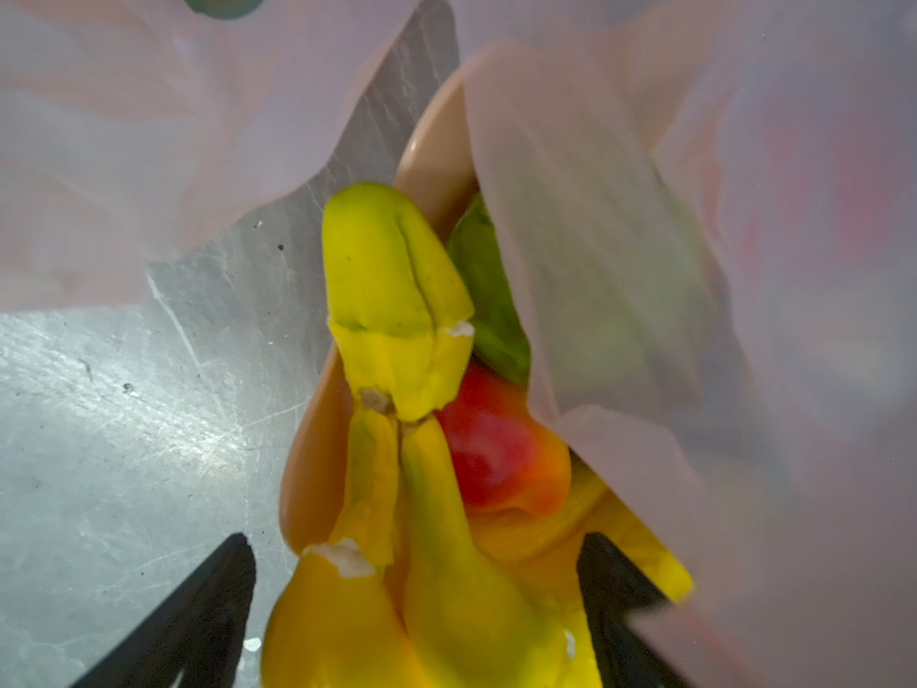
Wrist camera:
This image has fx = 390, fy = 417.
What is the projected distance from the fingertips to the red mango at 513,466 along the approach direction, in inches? 0.7in
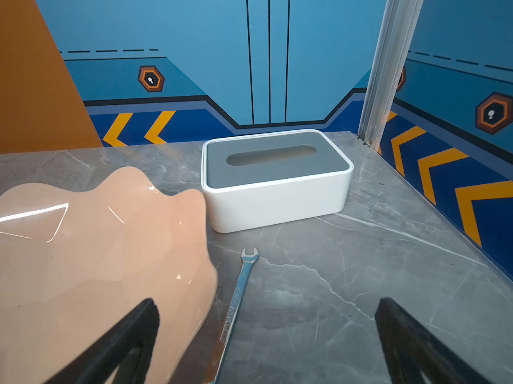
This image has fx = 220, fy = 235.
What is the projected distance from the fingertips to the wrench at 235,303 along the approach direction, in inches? 2.6in
